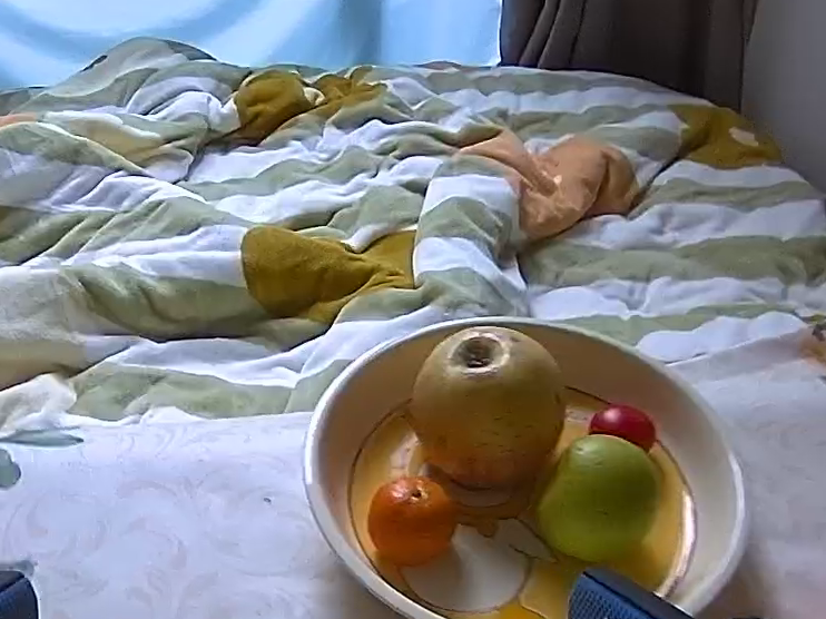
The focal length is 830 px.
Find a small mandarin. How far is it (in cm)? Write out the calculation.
Position in the image: (412, 520)
Edges: (365, 523), (458, 523)
Size in the image = 458 - 365 = 93 px
Actual size ~ 3.8 cm
Depth = focal length * actual size / size in the image = 830 * 3.8 / 93 = 33.9 cm
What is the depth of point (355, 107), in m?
1.084
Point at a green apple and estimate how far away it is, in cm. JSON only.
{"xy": [599, 493], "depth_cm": 31.1}
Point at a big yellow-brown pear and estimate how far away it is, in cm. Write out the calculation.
Position in the image: (487, 409)
Edges: (461, 485), (513, 331)
Size in the image = sqrt((513 - 461)**2 + (485 - 331)**2) = 163 px
Actual size ~ 7.1 cm
Depth = focal length * actual size / size in the image = 830 * 7.1 / 163 = 36.2 cm
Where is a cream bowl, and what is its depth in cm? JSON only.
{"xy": [725, 502], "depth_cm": 33.0}
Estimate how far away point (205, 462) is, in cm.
40.0
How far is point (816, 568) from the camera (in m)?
0.329
